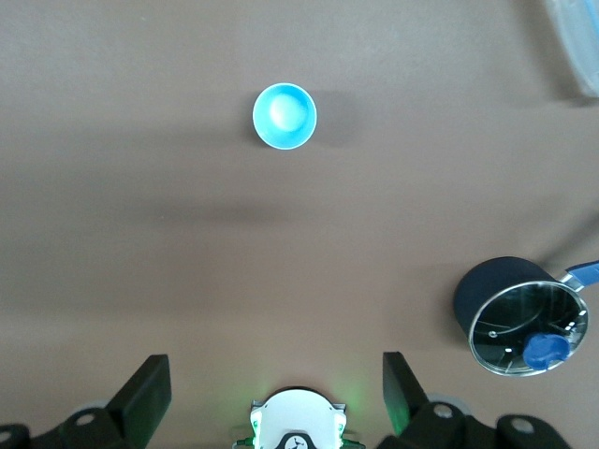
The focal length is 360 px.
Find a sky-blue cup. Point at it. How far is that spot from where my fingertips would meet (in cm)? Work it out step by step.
Where the fingertips would meet: pixel (278, 357), depth: about 16.4 cm
Sky-blue cup: pixel (284, 108), depth: about 48.5 cm
Forward = object depth - fingertip depth = 48.5 - 16.4 = 32.1 cm
Right of the fingertips: about -1.3 cm
Down from the fingertips: about -21.8 cm
Total distance = sqrt(forward^2 + right^2 + down^2) = sqrt(32.1^2 + (-1.3)^2 + (-21.8)^2) = 38.8 cm
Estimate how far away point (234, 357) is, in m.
0.670
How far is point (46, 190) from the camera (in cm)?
55.7
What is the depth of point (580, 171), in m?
0.522
